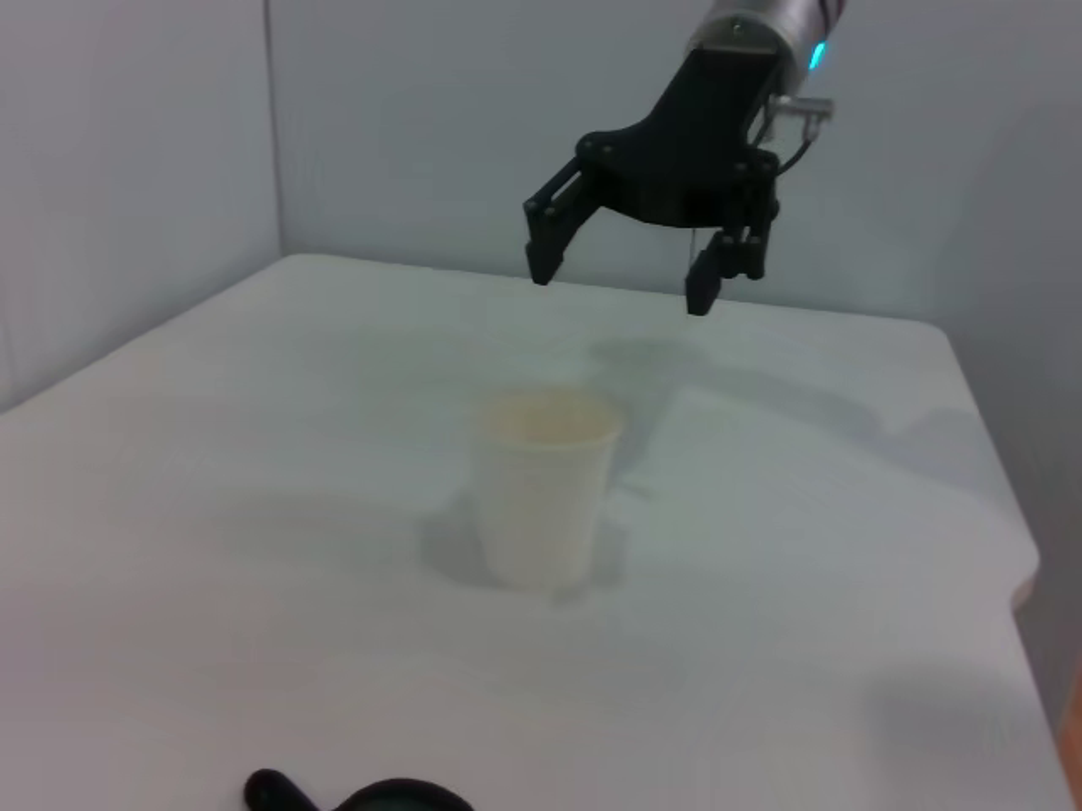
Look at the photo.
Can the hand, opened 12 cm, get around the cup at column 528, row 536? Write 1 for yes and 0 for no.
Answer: 1
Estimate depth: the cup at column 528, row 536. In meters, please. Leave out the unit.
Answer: 0.461
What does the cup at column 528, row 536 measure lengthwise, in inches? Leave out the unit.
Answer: 3.8
